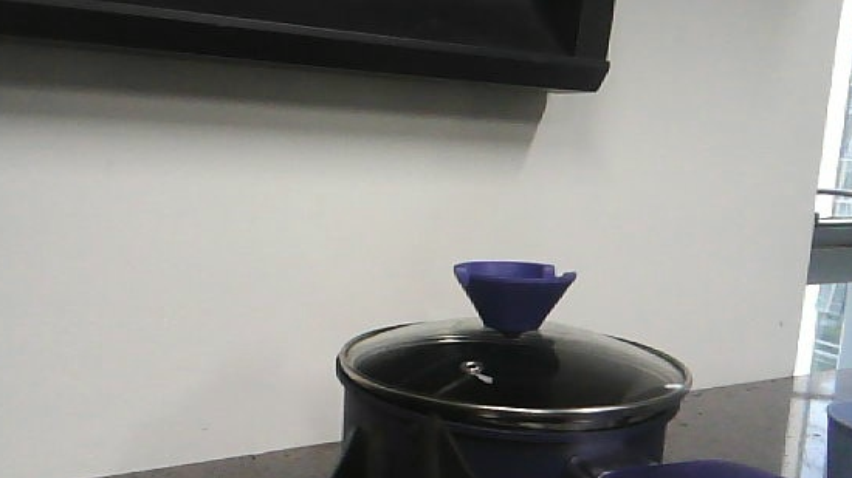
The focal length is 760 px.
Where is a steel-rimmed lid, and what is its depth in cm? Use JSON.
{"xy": [566, 390], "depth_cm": 32.7}
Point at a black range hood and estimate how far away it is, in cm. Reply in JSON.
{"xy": [463, 0], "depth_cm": 61.0}
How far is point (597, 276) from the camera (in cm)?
77.1
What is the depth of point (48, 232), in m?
0.529
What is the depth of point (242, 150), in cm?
58.0
